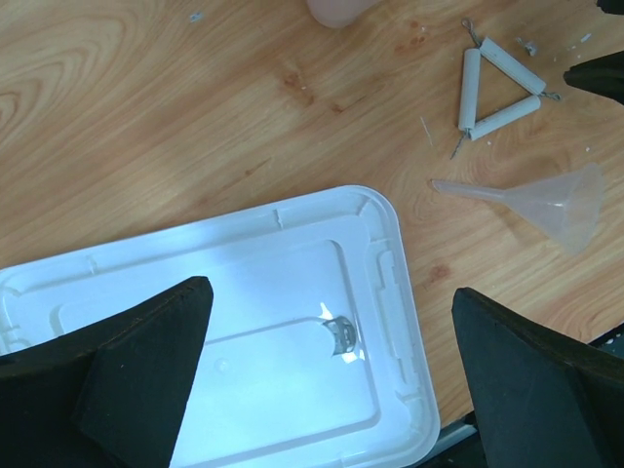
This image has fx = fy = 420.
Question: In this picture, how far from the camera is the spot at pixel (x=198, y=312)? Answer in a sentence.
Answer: The spot at pixel (x=198, y=312) has a depth from the camera of 13.9 centimetres.

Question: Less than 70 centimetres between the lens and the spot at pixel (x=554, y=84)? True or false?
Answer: true

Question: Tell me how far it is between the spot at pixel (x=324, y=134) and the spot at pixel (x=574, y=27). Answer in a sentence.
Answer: The distance separating the spot at pixel (x=324, y=134) and the spot at pixel (x=574, y=27) is roughly 19.4 centimetres.

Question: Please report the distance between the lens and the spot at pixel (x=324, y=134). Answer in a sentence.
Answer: In camera coordinates, the spot at pixel (x=324, y=134) has a depth of 29.6 centimetres.

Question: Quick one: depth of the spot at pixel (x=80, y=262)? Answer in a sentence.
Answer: The spot at pixel (x=80, y=262) is at a depth of 29.9 centimetres.

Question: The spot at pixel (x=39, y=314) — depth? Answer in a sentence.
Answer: In this image, the depth of the spot at pixel (x=39, y=314) is roughly 30.2 centimetres.

